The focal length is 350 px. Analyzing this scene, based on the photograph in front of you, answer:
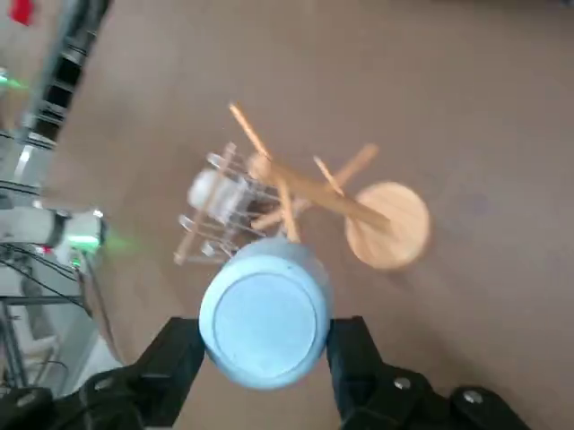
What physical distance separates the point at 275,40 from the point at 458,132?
51.8 cm

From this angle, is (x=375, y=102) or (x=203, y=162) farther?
(x=203, y=162)

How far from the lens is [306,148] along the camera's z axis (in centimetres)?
73.9

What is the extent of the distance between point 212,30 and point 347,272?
832 mm

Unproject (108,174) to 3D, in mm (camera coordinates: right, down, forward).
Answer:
(-656, -161, 1252)

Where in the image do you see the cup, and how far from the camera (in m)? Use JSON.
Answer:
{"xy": [265, 324], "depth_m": 0.126}

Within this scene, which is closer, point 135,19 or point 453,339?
point 453,339

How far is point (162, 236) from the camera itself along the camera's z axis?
3.255 feet

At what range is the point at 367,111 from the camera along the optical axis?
66.6 centimetres

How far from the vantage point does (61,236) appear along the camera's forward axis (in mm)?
1123

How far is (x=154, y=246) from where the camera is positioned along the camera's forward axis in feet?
3.293

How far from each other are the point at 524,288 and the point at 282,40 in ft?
2.378

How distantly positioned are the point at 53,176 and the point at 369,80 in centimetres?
153.0

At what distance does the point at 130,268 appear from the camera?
106.3 cm

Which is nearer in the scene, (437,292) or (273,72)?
(437,292)

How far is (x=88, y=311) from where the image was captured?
1.154m

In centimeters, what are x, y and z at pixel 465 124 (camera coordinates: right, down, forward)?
(28.2, -15.3, 55.6)

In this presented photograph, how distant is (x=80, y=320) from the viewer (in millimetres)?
2832
